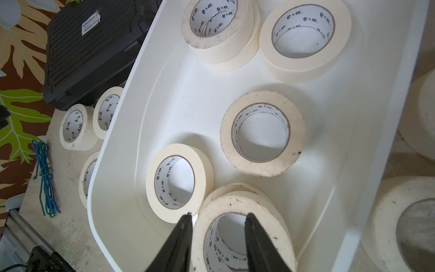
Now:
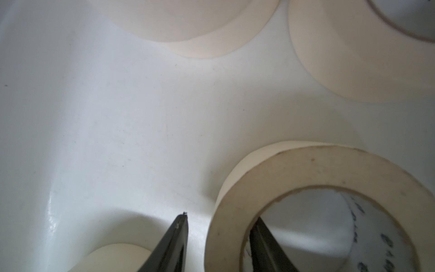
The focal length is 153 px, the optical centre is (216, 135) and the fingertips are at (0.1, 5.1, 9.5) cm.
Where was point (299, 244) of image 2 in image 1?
[262, 143]
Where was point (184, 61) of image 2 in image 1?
[219, 72]
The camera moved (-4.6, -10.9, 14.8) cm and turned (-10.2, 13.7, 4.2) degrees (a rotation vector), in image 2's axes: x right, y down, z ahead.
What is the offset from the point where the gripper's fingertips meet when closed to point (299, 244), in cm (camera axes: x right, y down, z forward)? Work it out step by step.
Same point in image 1: (262, 143)
Lens distortion: small
Corrected for the turn = (262, 143) rotated by (10.2, -13.7, -4.2) degrees = (224, 114)
Disparity in y = 114 - 244 = -130 px
Pixels from centre = 114 - 135 = -21 px
Depth = (focal length * move down - pixels from centre * move ahead) / disparity = (153 * (-10.9) - (-21) * 14.8) / (-130) = (-1667.7 - (-310.8)) / (-130) = -1356.9 / (-130) = 10.4 cm
Right of the camera: about 5.6 cm
Down from the camera: about 6.9 cm
Offset = (right, down, depth) - fingertips = (5.6, 6.9, 10.4) - (0.1, 5.1, 9.5) = (5.5, 1.8, 0.9) cm
Would closing now pinch that exact spot? no
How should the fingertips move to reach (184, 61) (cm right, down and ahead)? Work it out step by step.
Same point in image 1: (219, 72)
Lens distortion: small, but non-square pixels can throw off triangulation
Depth by eye: about 11.6 cm
Right of the camera: about -2.4 cm
Down from the camera: about -5.3 cm
Offset = (right, down, depth) - fingertips = (-2.4, -5.3, 11.6) - (0.1, 5.1, 9.5) = (-2.5, -10.4, 2.1) cm
Would closing now pinch that exact spot? no
